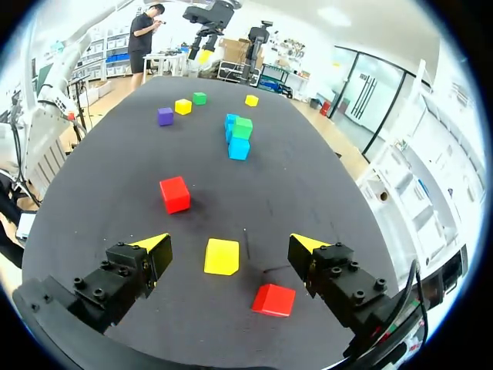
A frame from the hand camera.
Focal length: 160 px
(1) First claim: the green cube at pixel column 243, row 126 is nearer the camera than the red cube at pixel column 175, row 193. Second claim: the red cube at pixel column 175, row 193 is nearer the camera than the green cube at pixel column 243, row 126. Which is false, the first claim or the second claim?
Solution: the first claim
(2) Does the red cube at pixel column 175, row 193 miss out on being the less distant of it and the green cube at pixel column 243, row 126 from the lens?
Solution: no
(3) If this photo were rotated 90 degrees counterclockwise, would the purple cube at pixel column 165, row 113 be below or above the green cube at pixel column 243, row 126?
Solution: below
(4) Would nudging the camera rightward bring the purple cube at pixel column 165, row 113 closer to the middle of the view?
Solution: no
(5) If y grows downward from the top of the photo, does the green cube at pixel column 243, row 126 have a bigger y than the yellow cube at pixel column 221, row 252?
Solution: no
